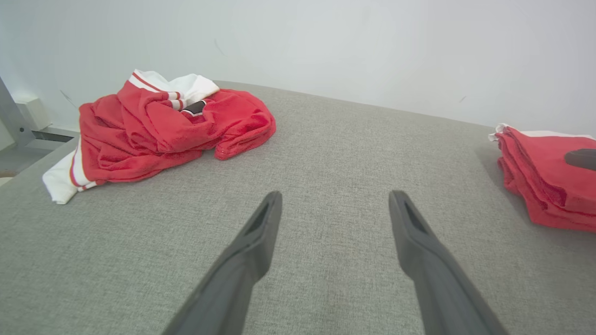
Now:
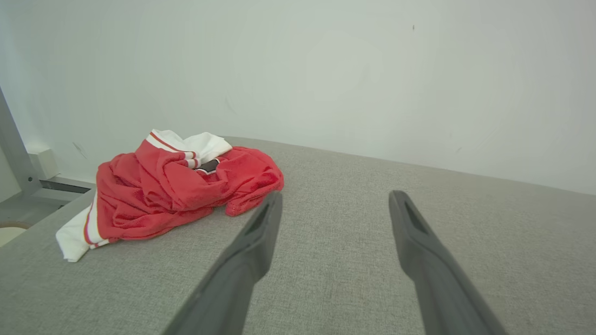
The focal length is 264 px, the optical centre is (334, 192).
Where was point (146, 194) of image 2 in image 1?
[130, 135]
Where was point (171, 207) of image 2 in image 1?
[157, 148]
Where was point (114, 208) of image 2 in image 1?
[98, 149]
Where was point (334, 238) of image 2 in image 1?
[326, 183]
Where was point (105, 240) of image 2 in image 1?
[92, 182]
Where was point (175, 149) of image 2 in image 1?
[158, 89]
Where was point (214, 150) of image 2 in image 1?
[200, 91]
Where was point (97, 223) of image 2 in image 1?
[82, 165]
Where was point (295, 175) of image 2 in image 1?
[288, 120]
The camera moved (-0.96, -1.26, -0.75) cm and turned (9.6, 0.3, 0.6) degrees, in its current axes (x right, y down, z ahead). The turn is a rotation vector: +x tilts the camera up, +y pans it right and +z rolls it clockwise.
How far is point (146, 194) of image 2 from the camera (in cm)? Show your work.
Same point in image 1: (130, 135)
Lens distortion: too large to triangulate
Depth by eye ≈ 25.0 cm
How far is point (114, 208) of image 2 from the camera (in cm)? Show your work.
Same point in image 1: (98, 149)
Lens distortion: too large to triangulate
Depth by eye ≈ 25.3 cm
